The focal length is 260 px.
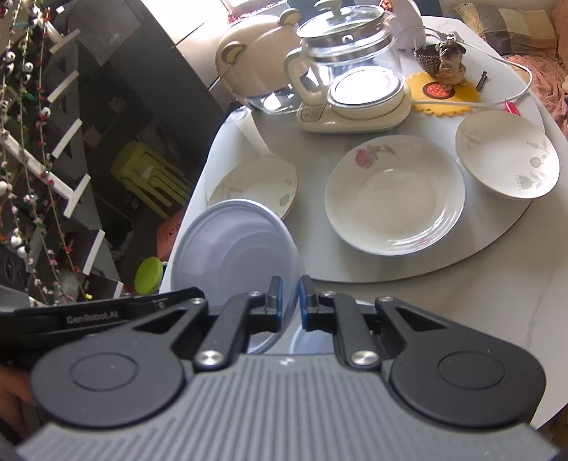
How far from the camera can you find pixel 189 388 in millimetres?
45

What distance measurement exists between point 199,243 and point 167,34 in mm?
1398

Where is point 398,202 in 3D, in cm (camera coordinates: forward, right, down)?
(34.8, 15.8, -2.5)

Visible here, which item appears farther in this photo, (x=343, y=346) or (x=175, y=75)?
(x=175, y=75)

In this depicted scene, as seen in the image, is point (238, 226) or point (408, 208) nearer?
point (238, 226)

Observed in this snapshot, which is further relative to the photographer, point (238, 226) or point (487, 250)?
point (487, 250)

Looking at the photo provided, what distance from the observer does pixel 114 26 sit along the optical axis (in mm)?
933

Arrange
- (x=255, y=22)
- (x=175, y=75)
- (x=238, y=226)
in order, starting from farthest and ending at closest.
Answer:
(x=175, y=75)
(x=255, y=22)
(x=238, y=226)

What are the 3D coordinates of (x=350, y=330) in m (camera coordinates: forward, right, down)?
(0.071, 0.019, 0.033)

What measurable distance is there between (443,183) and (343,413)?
1.170 ft

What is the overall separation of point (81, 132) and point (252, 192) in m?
1.514

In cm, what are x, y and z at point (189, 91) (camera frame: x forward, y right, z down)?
(133.6, -56.8, -75.1)

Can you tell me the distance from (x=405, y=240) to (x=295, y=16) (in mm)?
519

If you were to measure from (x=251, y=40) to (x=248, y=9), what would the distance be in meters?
1.409

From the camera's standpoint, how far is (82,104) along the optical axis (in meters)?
1.420

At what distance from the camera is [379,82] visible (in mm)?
410

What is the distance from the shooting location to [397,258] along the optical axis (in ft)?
1.039

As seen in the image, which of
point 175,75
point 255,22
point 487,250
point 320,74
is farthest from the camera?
point 175,75

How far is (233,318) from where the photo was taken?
8.0cm

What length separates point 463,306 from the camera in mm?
257

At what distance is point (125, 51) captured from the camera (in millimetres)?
1098

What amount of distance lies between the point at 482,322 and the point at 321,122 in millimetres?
424

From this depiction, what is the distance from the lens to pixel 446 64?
0.378 meters
